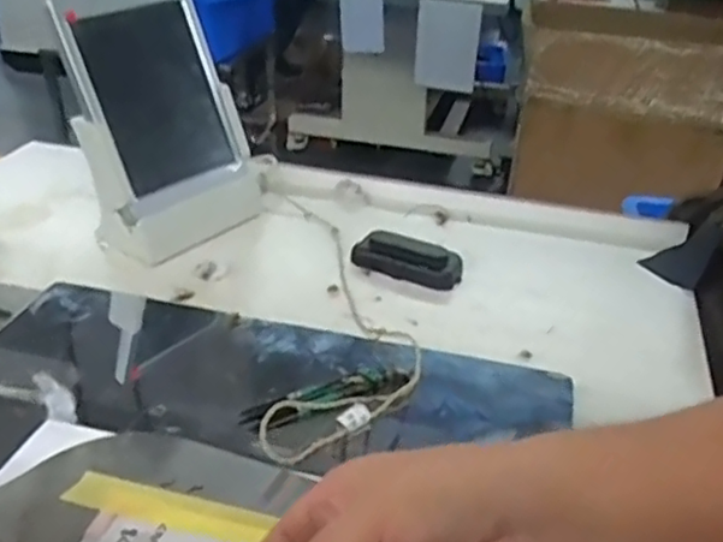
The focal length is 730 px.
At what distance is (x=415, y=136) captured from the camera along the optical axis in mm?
2815

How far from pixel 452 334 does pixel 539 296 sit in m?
0.099

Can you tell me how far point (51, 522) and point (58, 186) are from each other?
48.6cm

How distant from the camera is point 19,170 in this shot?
873mm

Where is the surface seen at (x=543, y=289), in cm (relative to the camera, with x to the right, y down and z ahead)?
(17.5, 1.7, 69.5)

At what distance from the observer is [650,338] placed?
2.151 feet

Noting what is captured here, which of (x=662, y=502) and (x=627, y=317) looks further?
(x=627, y=317)

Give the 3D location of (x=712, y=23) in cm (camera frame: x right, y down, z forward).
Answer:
(109.3, -77.1, 220.1)

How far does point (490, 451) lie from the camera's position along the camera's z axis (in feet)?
1.169

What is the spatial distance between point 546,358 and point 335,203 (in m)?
0.319

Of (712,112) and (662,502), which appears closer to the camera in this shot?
(662,502)

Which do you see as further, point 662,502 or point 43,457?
point 43,457

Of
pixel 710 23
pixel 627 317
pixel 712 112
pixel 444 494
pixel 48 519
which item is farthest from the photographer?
pixel 710 23

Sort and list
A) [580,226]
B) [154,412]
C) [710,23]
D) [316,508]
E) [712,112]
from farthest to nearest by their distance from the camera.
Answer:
1. [710,23]
2. [712,112]
3. [580,226]
4. [154,412]
5. [316,508]

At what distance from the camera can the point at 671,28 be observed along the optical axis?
2.308m

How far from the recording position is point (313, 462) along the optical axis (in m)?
0.493

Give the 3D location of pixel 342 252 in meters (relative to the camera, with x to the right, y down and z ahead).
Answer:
(-0.019, -0.019, 0.753)

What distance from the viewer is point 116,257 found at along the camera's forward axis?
0.736 metres

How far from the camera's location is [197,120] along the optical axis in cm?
76.1

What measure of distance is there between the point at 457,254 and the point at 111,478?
384mm

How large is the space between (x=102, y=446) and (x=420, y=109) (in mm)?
2355

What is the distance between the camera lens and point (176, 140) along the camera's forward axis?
0.738 metres

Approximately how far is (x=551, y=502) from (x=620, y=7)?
224.2cm
